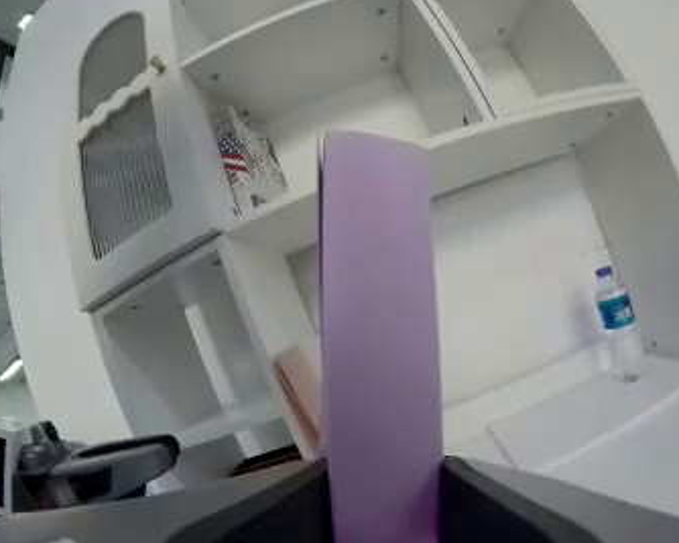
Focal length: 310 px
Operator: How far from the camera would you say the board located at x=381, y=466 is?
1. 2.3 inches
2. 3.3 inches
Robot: 2
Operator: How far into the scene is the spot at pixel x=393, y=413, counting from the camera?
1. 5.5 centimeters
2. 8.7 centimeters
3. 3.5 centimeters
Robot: 2
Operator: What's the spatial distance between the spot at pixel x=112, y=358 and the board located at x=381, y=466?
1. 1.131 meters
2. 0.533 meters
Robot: 2
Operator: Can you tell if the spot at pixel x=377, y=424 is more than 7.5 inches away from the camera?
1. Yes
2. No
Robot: 2
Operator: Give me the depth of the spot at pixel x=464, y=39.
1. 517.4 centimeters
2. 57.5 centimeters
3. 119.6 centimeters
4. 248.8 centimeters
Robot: 2
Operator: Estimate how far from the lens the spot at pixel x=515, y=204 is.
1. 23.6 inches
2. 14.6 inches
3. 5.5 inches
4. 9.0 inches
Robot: 1
